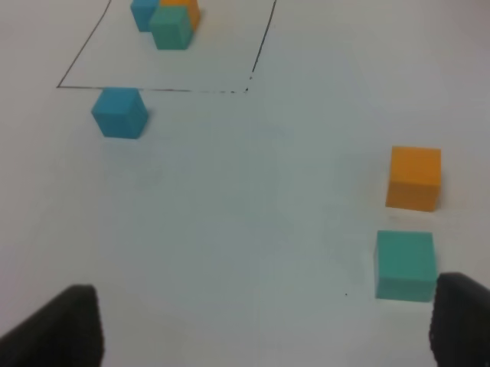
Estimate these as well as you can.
**Question:** How far in front of the end effector tip, along its axis, is the teal cube at (405, 265)? Tell me briefly.
**Answer:** About 19.2 centimeters.

**Question:** Quick one: lateral offset from the jaws to the blue cube at (119, 112)? Tell me briefly.
**Answer:** Estimate: 12.1 centimeters left.

**Question:** quick check: the teal cube at (405, 265) left or right of the tool tip
Answer in a sentence.
**Answer:** It's right for the teal cube at (405, 265).

**Question:** In the approach direction, what's the distance between the fingertips and the orange cube at (414, 177)? Tell me briefly.
**Answer:** About 25.8 centimeters along the axis.

**Question:** For alignment with the orange cube at (414, 177), what lateral step should the arm take? Answer in a sentence.
**Answer:** That's 14.5 centimeters right.

**Question:** How far past the fingertips, in the pointing direction, is the blue cube at (119, 112)? Tell me briefly.
**Answer:** Around 37.7 centimeters forward.

